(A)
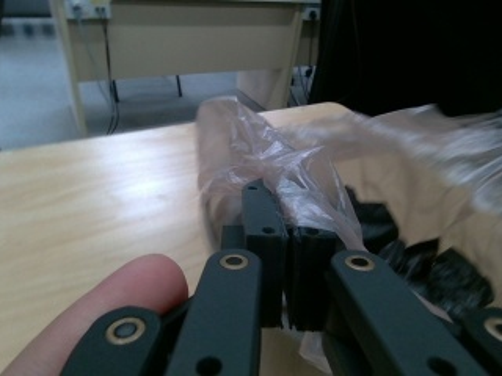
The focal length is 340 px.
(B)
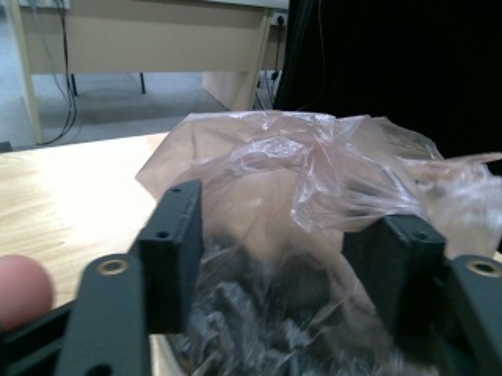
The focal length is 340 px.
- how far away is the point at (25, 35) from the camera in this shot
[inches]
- Roughly 50.5 inches from the viewpoint.
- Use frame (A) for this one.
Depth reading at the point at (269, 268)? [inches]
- About 3.2 inches.
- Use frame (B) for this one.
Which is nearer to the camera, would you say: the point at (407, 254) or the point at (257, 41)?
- The closer one is the point at (407, 254).
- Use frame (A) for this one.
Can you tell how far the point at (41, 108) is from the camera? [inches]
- Roughly 75.0 inches.
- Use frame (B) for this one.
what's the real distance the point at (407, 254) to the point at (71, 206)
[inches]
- I'd say 15.4 inches.
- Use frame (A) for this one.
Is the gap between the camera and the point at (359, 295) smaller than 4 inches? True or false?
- True
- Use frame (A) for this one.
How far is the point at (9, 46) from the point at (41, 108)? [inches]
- Roughly 49.4 inches.
